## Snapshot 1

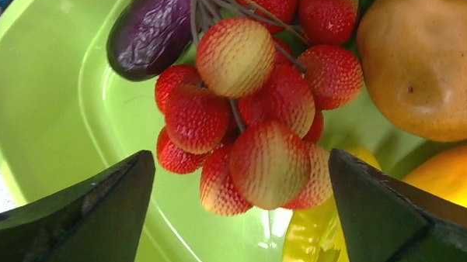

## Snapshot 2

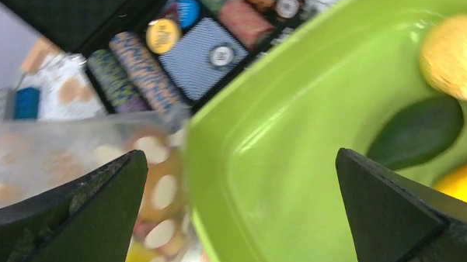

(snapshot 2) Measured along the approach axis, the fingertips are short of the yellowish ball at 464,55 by 149mm.
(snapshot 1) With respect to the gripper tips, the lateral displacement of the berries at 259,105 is 9mm to the right.
